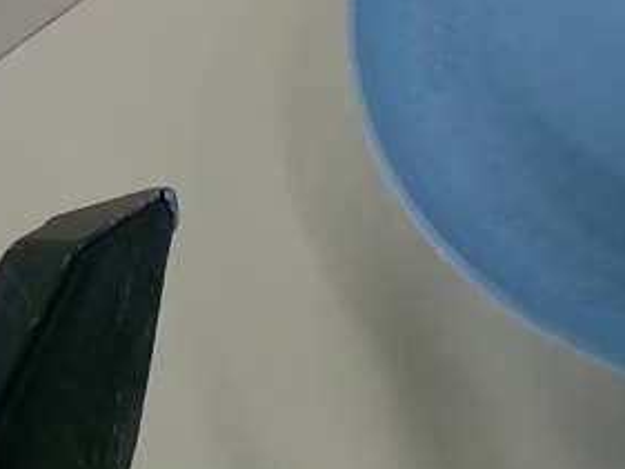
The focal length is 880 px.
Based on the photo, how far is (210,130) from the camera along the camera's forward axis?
245 millimetres

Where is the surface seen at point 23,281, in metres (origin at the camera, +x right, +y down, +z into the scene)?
(-0.024, 0.004, 0.076)

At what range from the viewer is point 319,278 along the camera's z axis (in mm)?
209

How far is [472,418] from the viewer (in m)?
0.177

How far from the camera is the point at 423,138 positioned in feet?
0.626

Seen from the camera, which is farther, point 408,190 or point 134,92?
point 134,92

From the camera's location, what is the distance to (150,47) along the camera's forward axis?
0.885ft

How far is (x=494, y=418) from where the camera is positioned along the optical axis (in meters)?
0.175

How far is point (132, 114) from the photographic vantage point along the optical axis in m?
0.263

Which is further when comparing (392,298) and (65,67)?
(65,67)

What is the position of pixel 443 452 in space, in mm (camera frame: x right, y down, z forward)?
(27, 44, 178)

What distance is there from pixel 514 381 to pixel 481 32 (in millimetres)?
82

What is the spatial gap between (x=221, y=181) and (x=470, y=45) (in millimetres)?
76

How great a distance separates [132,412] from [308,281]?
0.397 feet

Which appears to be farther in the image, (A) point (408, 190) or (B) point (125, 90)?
(B) point (125, 90)

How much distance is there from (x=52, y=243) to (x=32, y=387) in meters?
0.016

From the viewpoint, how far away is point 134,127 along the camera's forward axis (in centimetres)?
26.0

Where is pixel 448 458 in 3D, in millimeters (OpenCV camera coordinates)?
(27, 45, 177)

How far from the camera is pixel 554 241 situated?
0.568ft

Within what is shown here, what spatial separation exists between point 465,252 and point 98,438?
0.106m
